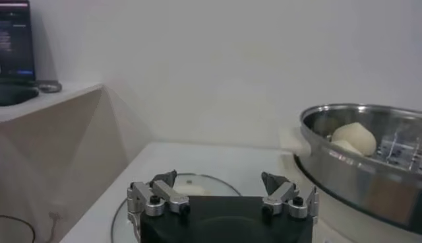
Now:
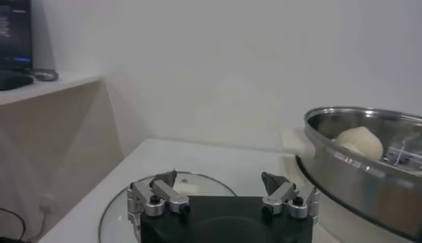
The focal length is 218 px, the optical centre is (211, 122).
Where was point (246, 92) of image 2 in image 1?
[244, 92]
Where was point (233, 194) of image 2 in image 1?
[236, 193]
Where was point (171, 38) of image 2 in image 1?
[169, 44]
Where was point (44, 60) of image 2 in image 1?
[46, 70]
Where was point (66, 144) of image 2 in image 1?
[71, 151]
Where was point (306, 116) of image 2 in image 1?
[302, 115]
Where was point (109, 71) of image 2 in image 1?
[110, 79]
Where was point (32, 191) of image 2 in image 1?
[40, 199]
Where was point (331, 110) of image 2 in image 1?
[326, 108]
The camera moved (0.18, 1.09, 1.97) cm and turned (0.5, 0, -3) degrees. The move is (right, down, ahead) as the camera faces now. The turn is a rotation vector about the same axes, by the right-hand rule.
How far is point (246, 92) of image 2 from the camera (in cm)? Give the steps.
Match in image 1: (244, 92)
Lens distortion: small
Corrected for the turn = (244, 92) rotated by (-0.5, 0, 3) degrees = (245, 96)
Disparity in y = 96 - 92 = 4 px, too small to triangulate
Depth by eye ~ 67.4 cm
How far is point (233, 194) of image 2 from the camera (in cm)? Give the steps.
Match in image 1: (236, 193)
Lens distortion: small
Corrected for the turn = (236, 193) rotated by (-0.5, 0, 3) degrees = (232, 196)
Disparity in y = 196 - 194 = 2 px, too small to triangulate
Depth by eye ~ 50.2 cm
